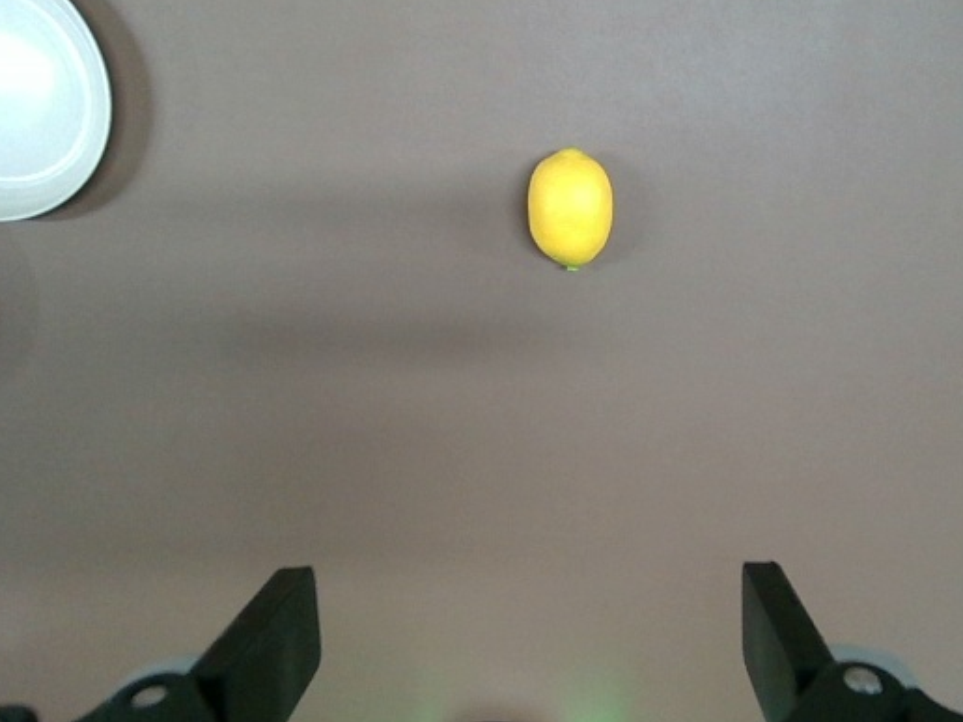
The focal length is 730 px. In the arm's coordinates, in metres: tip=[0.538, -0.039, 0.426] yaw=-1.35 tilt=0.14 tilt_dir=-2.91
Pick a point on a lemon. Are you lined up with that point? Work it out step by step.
Lemon: at (568, 185)
Going straight down, the gripper lands at: (558, 262)
Gap right in the image ≈ 0.008 m
Gap up in the image ≈ 0.057 m
Image right, in the arm's axes = (cos(yaw), sin(yaw)) = (cos(-1.35), sin(-1.35)) = (0.219, -0.976)
Image up, in the arm's axes = (-sin(yaw), cos(yaw)) = (0.976, 0.219)
Move = gap right × image right + gap up × image up = 0.008 × (0.219, -0.976) + 0.057 × (0.976, 0.219) = (0.057, 0.005) m
Goal = tip + move = (0.538, -0.039) + (0.057, 0.005) = (0.595, -0.034) m
Length of the move = √(0.057² + 0.005²) = 0.057 m
Lined up (within 0.02 m)? 0.057 ≥ 0.02, so no
